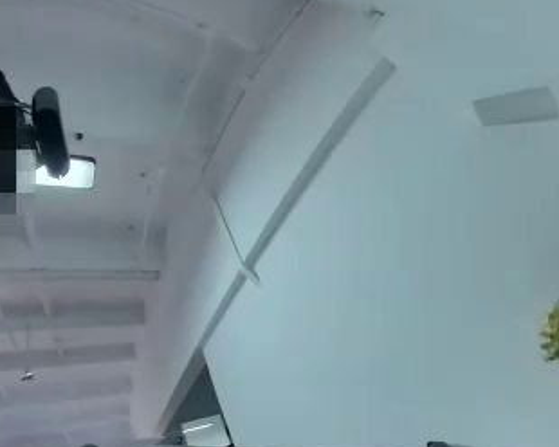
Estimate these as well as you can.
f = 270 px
Q1. closer to camera: the spot at pixel (518,258) or the spot at pixel (440,341)?
A1. spot at pixel (518,258)

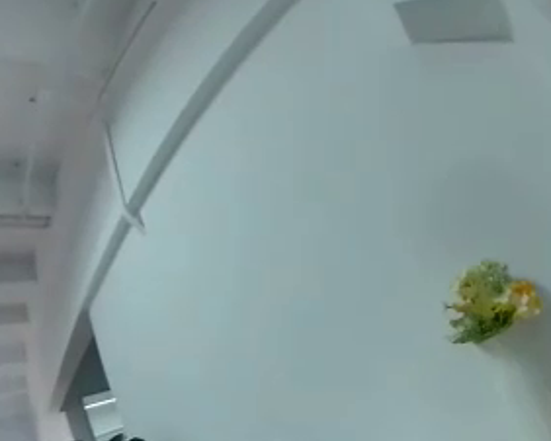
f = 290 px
Q2. closer to camera: the spot at pixel (401,262) or the spot at pixel (550,322)?
A2. spot at pixel (550,322)

